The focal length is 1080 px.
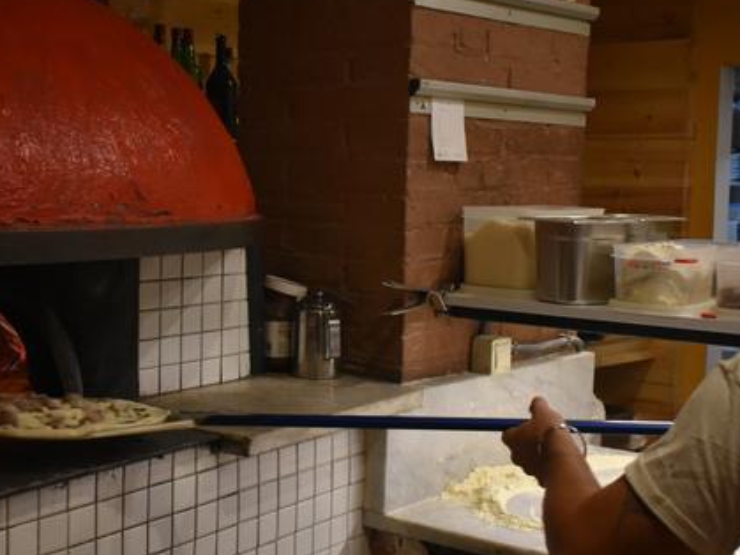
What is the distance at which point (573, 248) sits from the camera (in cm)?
267

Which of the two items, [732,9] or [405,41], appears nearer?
[405,41]

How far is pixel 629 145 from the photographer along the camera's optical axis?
235 inches

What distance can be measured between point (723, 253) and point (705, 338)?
0.85 feet

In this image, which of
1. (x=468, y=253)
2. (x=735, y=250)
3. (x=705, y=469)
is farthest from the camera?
(x=468, y=253)

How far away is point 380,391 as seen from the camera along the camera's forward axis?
9.38 ft

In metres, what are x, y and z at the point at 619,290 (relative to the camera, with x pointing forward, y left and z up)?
(2.66, -0.61, -0.03)

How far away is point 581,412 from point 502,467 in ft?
1.51

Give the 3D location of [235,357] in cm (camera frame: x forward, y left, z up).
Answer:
(286, 36, -21)

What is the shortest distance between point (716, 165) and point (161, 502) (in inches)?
169

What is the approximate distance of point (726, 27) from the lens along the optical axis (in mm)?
5702

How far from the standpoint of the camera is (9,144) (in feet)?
6.33

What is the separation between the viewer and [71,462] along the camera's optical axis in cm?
212

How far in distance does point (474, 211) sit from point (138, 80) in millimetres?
1135

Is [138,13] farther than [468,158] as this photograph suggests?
Yes

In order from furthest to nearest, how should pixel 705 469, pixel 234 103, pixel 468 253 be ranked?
pixel 234 103 > pixel 468 253 > pixel 705 469

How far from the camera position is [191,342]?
8.88 feet

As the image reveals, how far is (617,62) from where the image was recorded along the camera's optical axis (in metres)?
5.96

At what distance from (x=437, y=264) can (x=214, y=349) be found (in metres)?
0.68

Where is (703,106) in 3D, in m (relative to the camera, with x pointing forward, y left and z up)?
(5.79, -1.77, 0.90)

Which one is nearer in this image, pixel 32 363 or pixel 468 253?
pixel 32 363

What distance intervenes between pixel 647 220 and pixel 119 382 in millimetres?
1401

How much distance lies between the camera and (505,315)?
9.30 ft
